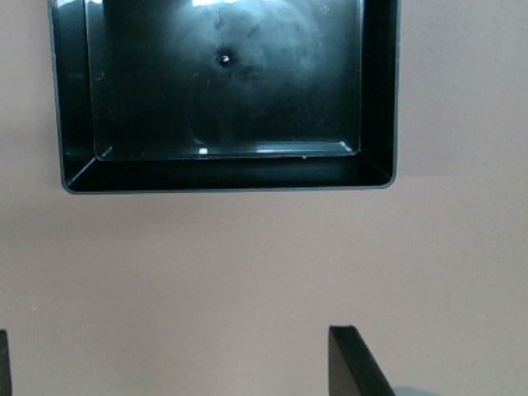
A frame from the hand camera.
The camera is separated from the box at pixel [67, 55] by fifty-four centimetres.
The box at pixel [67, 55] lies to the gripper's left.
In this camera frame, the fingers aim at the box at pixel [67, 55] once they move up.
